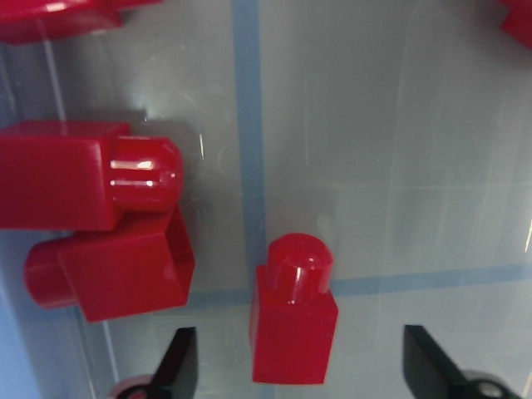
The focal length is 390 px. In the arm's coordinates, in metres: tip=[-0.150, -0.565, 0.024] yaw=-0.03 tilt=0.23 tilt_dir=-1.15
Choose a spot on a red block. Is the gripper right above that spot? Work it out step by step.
Red block: at (294, 309)
Spot straight below the gripper: (298, 339)
Error right in the picture ≈ -0.004 m
Error up in the picture ≈ 0.020 m
Picture right, in the arm's axes = (cos(yaw), sin(yaw)) = (cos(-0.03), sin(-0.03)) = (1.000, -0.030)
Picture up, in the arm's axes = (-sin(yaw), cos(yaw)) = (0.030, 1.000)
Move = error right × picture right + error up × picture up = -0.004 × (1.000, -0.030) + 0.020 × (0.030, 1.000) = (-0.003, 0.020) m
Target = tip + move = (-0.150, -0.565) + (-0.003, 0.020) = (-0.153, -0.545) m
Length of the move = √((-0.003)² + 0.020²) = 0.02022 m
Lined up (within 0.02 m)? 0.02022 ≥ 0.02, so no
